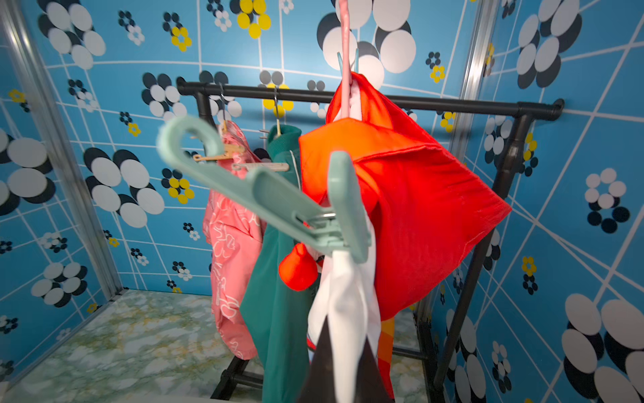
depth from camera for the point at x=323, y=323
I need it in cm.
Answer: 8 centimeters
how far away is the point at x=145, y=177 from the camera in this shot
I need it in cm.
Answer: 73 centimeters
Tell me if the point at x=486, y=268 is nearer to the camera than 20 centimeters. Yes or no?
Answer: no
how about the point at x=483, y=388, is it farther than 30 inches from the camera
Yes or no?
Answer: no
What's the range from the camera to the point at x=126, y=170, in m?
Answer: 0.73 meters
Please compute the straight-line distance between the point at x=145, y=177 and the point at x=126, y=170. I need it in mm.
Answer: 60 millimeters
